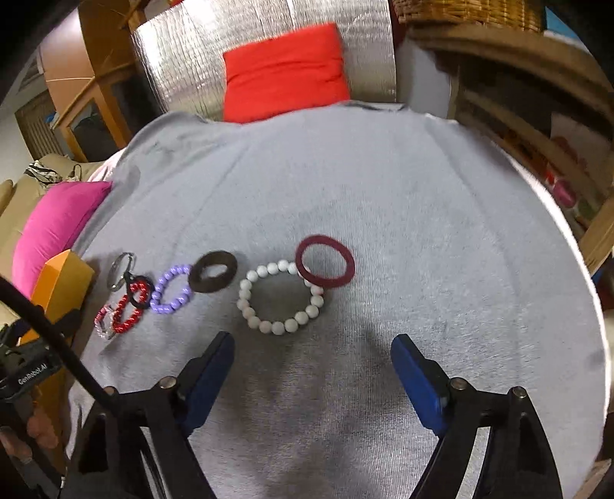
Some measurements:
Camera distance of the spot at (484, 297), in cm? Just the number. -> 14.7
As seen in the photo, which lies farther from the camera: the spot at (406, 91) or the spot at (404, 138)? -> spot at (406, 91)
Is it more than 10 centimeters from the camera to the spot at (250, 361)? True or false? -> True
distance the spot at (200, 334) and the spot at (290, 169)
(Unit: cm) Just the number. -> 23.0
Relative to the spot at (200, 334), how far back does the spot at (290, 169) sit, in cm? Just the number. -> 12.2
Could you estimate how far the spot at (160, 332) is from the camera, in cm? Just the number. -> 17.7
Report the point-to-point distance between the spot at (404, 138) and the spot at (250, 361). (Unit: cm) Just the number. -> 36.2
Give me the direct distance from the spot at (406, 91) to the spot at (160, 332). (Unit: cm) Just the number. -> 100.6
